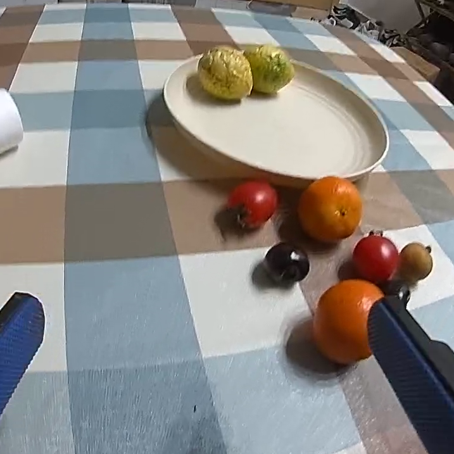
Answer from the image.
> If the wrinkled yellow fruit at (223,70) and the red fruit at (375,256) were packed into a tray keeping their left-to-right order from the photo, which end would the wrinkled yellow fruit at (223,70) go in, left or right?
left
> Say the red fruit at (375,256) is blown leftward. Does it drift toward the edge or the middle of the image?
the middle
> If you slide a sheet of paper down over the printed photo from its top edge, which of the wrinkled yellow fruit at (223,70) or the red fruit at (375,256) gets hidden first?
the wrinkled yellow fruit
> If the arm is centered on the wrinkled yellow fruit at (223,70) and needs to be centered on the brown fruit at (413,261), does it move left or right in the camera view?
right
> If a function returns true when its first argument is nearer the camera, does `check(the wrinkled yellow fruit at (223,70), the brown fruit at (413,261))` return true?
no
